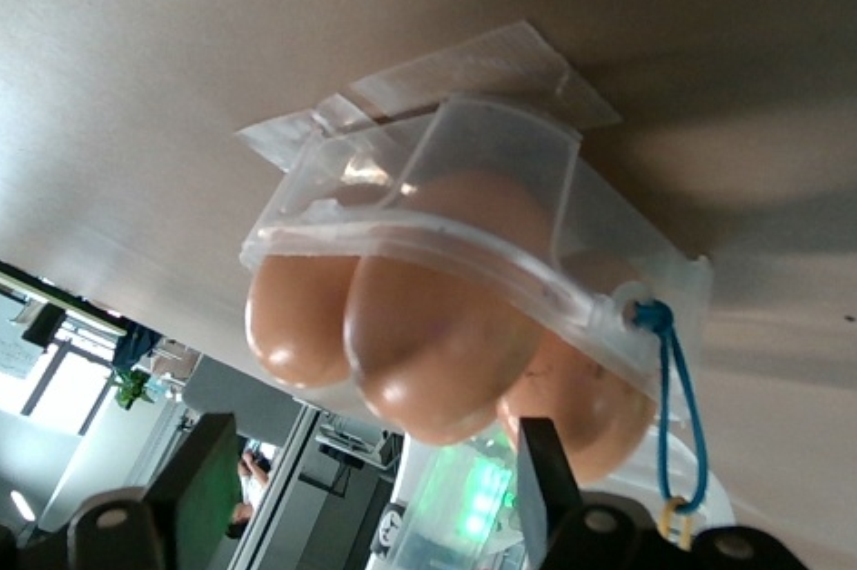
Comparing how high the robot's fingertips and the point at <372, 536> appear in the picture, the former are higher.
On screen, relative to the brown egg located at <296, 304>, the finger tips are lower.
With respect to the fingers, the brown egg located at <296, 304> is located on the left.
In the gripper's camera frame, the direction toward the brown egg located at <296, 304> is up.
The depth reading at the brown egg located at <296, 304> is 165 mm.
